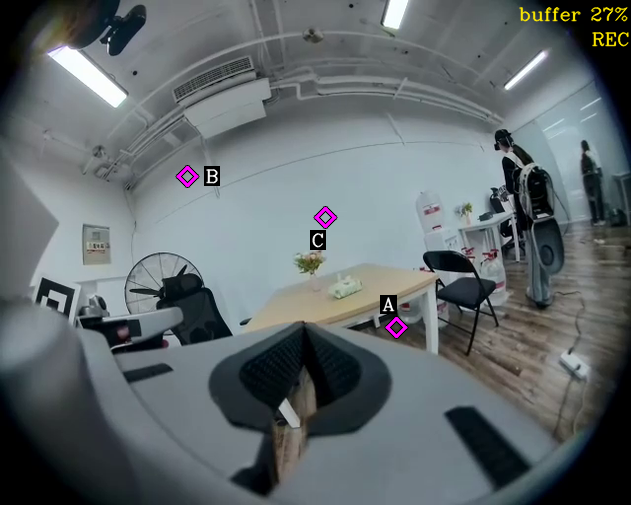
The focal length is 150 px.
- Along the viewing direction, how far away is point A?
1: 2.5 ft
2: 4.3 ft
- 2: 4.3 ft
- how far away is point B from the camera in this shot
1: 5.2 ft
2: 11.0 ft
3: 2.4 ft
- 1: 5.2 ft
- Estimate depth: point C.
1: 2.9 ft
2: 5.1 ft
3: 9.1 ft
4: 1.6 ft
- 2: 5.1 ft
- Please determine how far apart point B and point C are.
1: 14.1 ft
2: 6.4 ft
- 2: 6.4 ft
